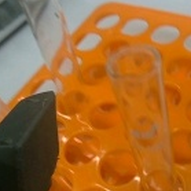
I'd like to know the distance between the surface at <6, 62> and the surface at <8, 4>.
The distance from the surface at <6, 62> to the surface at <8, 4> is 57 mm.

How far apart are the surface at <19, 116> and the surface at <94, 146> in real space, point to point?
The distance of the surface at <19, 116> from the surface at <94, 146> is about 69 mm.

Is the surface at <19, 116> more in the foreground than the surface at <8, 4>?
Yes.

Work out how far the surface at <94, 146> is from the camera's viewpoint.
The scene depth at the surface at <94, 146> is 149 mm.

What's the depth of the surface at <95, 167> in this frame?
The depth of the surface at <95, 167> is 140 mm.

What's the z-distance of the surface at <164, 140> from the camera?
From the lens, the surface at <164, 140> is about 99 mm away.

